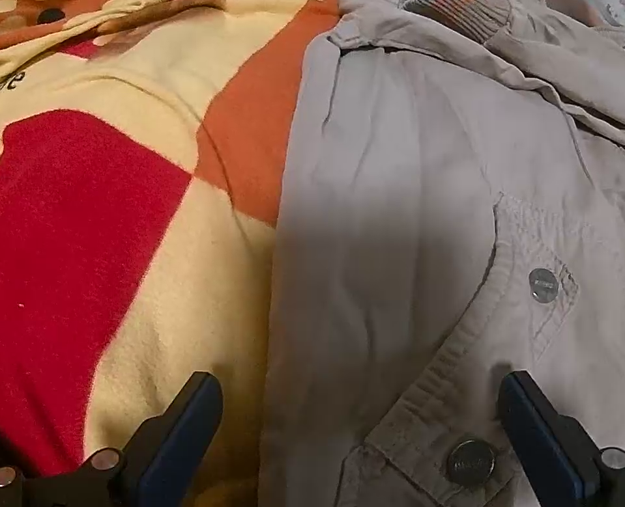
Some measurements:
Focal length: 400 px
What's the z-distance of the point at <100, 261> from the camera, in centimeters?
13.6 centimeters.

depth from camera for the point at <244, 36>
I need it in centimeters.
22.4 centimeters.

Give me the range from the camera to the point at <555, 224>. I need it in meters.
0.151 meters.

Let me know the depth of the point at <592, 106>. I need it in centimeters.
19.7 centimeters.

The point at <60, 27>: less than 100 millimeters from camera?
No.

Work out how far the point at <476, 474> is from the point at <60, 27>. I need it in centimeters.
35.1 centimeters.

